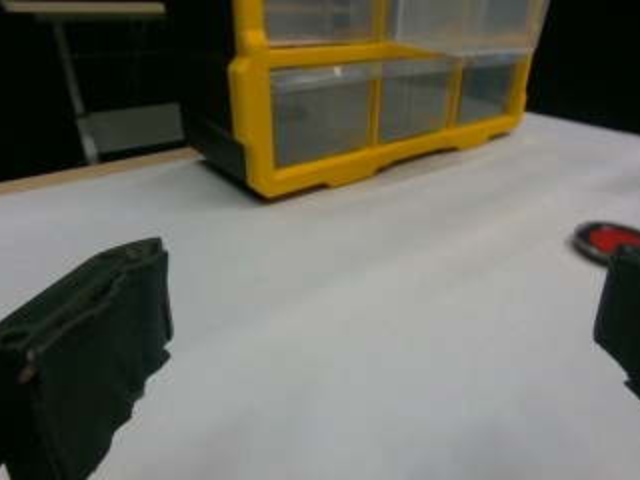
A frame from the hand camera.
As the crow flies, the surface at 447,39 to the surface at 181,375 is 14 inches.
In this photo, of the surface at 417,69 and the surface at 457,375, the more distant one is the surface at 417,69.
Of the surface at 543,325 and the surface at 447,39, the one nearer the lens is the surface at 543,325.
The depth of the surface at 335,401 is 8 inches.
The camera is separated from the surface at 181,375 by 8 inches.
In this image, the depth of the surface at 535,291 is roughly 10 inches.
